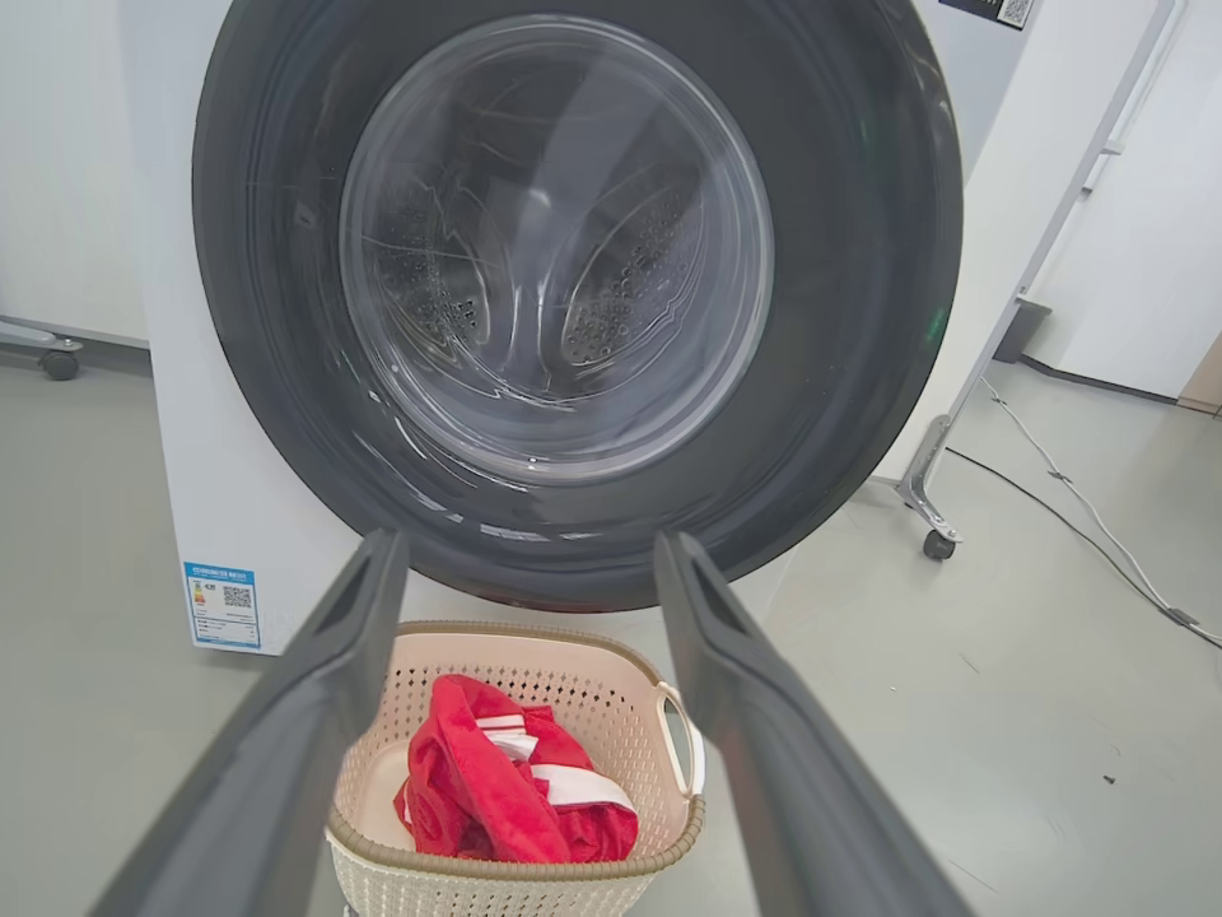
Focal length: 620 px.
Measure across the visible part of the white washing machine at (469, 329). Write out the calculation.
Actual size ≈ 55.0 cm
Edges: (149, 329), (942, 329)
Size in the image = 942 - 149 = 793 px
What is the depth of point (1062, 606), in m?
1.14
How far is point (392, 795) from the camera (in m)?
0.56
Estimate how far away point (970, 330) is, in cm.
111.4
